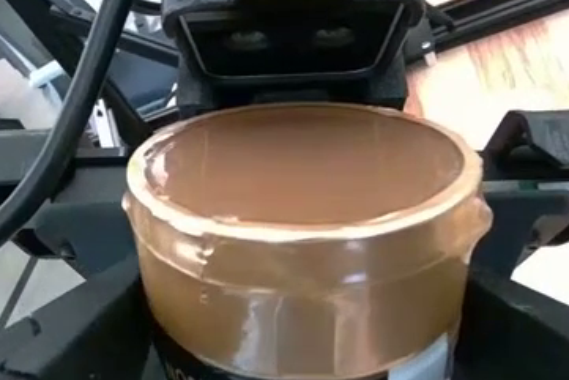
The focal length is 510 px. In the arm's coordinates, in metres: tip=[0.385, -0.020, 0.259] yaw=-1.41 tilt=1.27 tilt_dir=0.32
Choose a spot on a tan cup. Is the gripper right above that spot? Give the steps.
Tan cup: at (309, 213)
Where the gripper would land: (301, 275)
Error right in the picture ≈ 0.013 m
Error up in the picture ≈ -0.018 m (measured in the arm's xy plane; from this camera angle, the point appears above the landing spot)
Picture right, in the arm's axes = (cos(yaw), sin(yaw)) = (cos(-1.41), sin(-1.41)) = (0.160, -0.987)
Picture up, in the arm's axes = (-sin(yaw), cos(yaw)) = (0.987, 0.160)
Move = error right × picture right + error up × picture up = 0.013 × (0.160, -0.987) + (-0.018) × (0.987, 0.160) = (-0.016, -0.016) m
Goal = tip + move = (0.385, -0.020) + (-0.016, -0.016) = (0.369, -0.036) m
Distance to move = √((-0.016)² + (-0.016)²) = 0.023 m
Lined up (within 0.02 m)? 0.023 ≥ 0.02, so no
